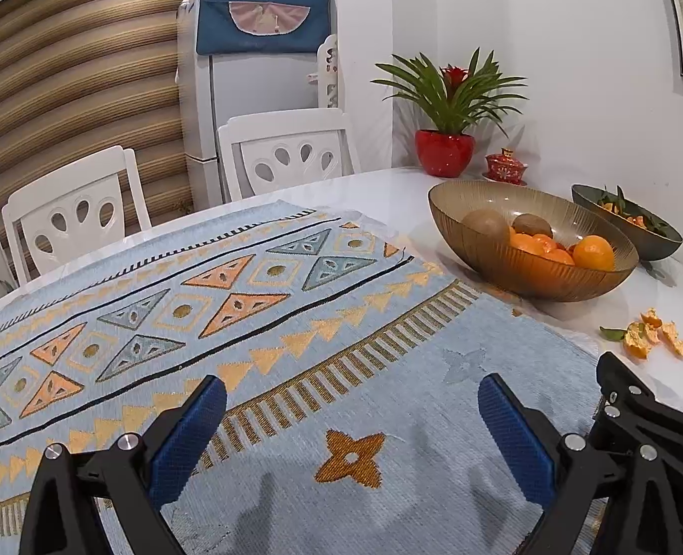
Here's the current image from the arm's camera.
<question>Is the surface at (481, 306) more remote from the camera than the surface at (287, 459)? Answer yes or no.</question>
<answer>yes</answer>
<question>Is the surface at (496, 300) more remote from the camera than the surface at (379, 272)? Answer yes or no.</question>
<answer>no</answer>
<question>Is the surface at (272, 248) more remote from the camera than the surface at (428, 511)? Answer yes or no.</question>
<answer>yes</answer>
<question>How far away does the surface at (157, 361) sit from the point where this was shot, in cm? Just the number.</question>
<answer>20</answer>
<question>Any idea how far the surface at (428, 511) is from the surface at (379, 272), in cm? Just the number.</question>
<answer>22</answer>
